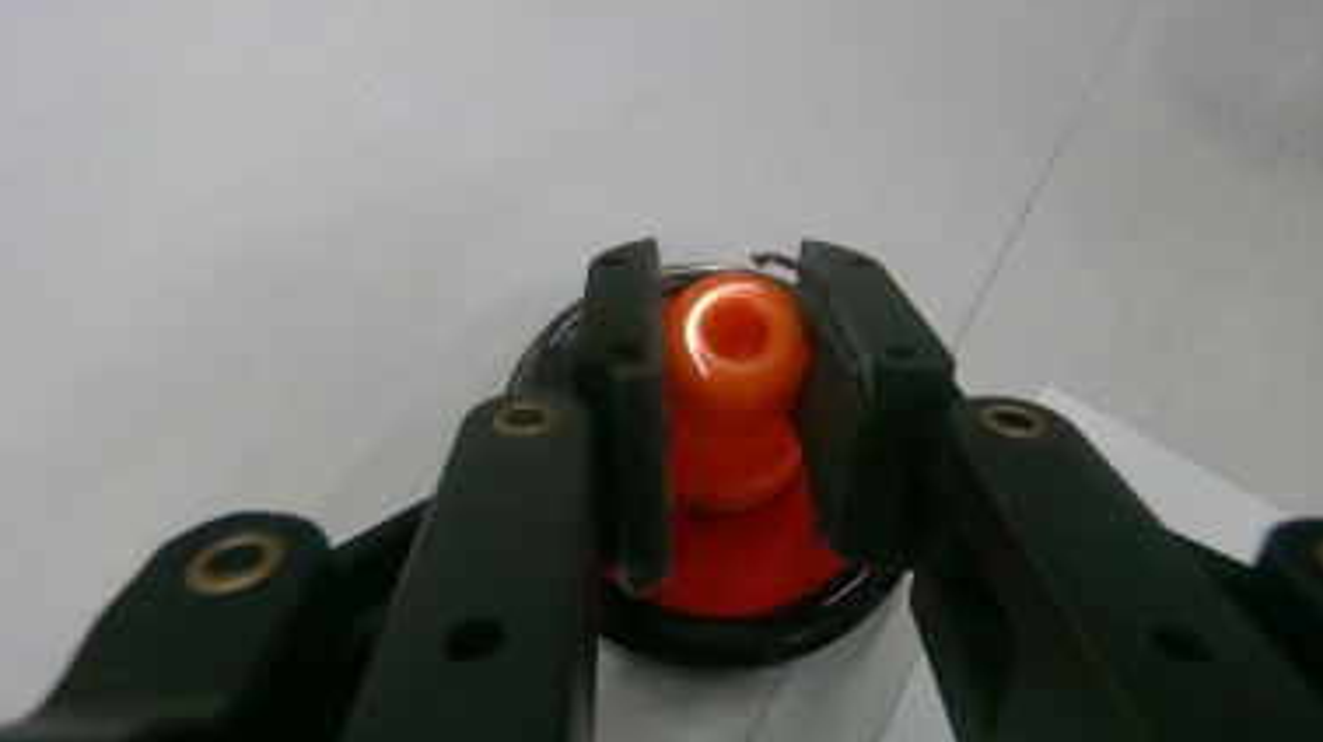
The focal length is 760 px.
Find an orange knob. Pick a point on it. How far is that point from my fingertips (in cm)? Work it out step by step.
Where the fingertips would meet: at (709, 348), depth ≈ 10.8 cm
Orange knob: at (733, 334), depth ≈ 10.3 cm
Forward = object depth − fingertip depth = 10.3 − 10.8 = -0.5 cm
Right of the fingertips ≈ 0.3 cm
Down from the fingertips ≈ -0.2 cm
Straight-line distance = √(forward² + right² + down²) = √((-0.5)² + 0.3² + (-0.2)²) = 0.6 cm
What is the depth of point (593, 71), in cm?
17.5
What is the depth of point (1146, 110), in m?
0.185
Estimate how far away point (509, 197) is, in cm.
15.5
